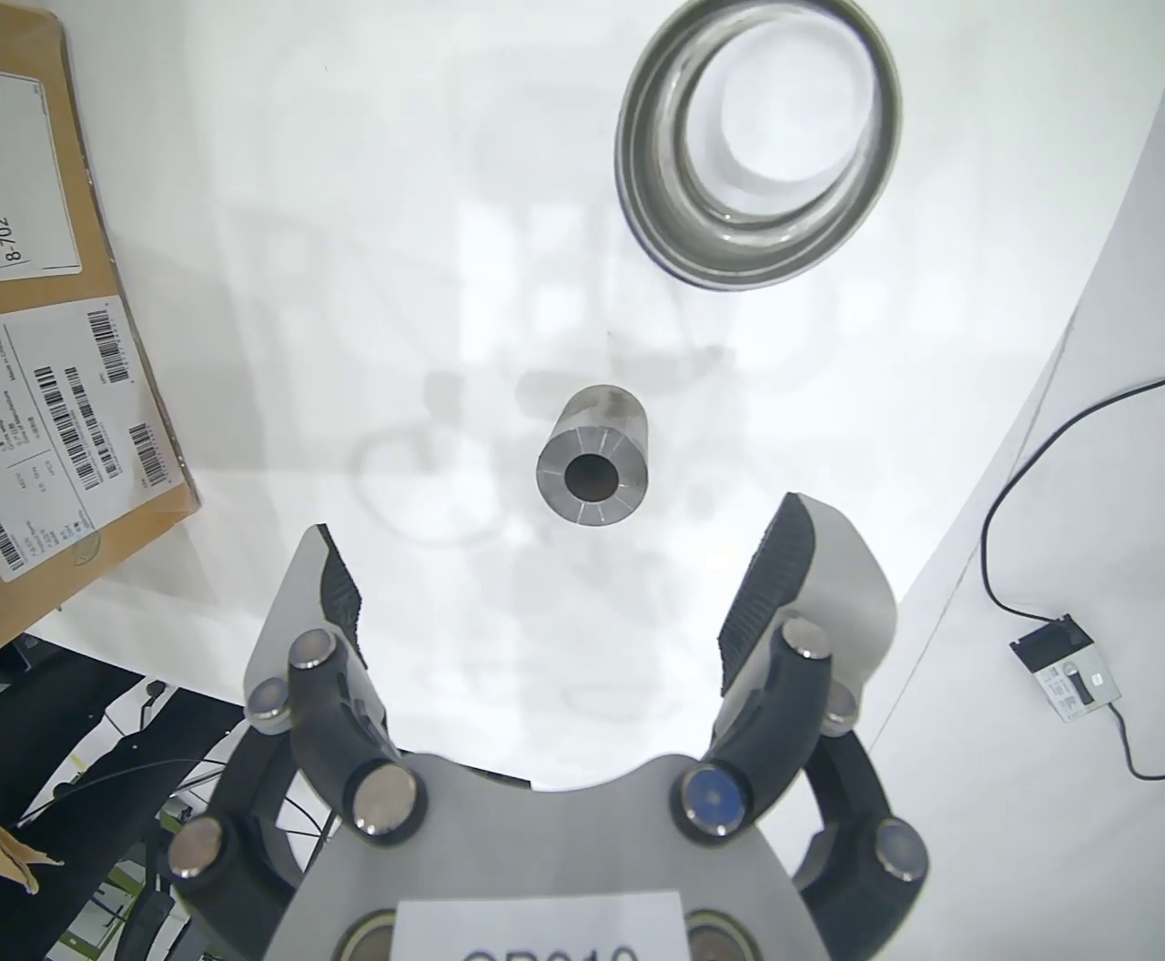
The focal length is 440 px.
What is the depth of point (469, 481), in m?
0.22
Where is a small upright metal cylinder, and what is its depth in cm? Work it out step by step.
Position in the image: (589, 468)
Opposite edges: (540, 455), (646, 455)
Size in pixels = 646 - 540 = 106 px
True size ≈ 3.6 cm
Depth = focal length * true size / size in pixels = 440 * 3.6 / 106 = 14.9 cm
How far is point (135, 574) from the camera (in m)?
0.31
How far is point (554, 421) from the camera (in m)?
0.20
